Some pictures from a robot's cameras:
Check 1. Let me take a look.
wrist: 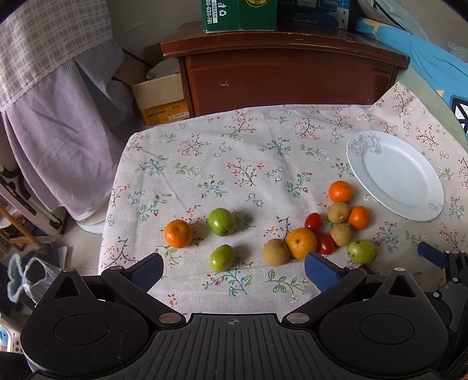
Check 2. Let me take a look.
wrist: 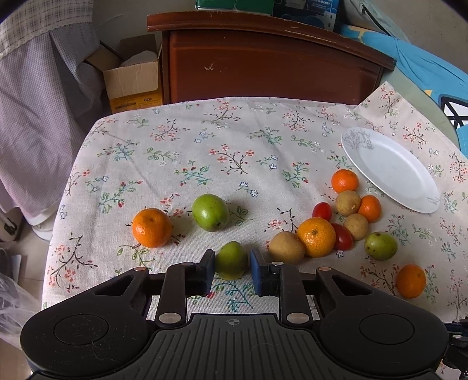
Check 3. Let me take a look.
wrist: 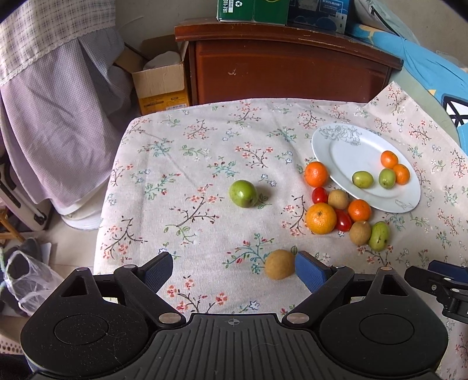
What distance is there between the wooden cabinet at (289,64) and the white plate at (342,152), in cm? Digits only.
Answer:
19.6
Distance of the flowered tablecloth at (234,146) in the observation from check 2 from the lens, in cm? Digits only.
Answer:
27.8
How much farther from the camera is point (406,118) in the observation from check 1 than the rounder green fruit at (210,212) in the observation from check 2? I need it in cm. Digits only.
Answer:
16.2
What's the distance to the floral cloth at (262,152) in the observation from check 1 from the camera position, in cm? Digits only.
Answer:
33.5
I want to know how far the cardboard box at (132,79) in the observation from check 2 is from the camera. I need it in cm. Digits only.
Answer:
38.3
